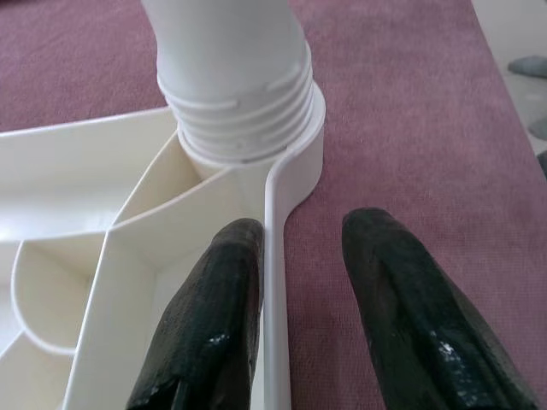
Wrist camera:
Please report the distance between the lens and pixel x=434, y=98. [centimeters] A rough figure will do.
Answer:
Looks like 18 cm.
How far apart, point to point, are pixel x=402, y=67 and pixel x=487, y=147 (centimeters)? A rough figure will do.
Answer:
Close to 7 cm.
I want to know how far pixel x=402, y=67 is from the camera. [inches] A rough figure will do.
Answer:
8 in from the camera.
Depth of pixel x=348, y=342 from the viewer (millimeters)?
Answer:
Approximately 123 mm.
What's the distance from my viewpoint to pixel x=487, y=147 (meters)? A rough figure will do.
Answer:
0.16 m, roughly.
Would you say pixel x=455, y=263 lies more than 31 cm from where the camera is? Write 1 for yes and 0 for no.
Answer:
0
